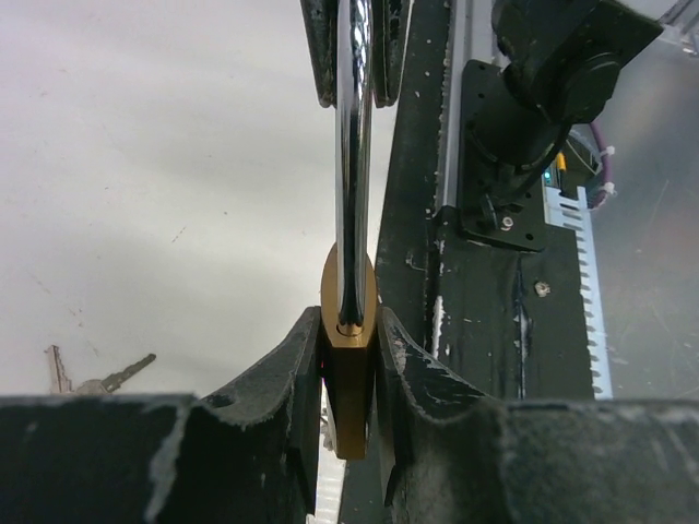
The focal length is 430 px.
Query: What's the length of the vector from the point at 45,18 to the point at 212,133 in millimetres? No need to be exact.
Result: about 167 mm
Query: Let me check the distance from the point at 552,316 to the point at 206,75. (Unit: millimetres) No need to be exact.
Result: about 321 mm
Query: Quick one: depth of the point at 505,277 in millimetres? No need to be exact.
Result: about 307 mm
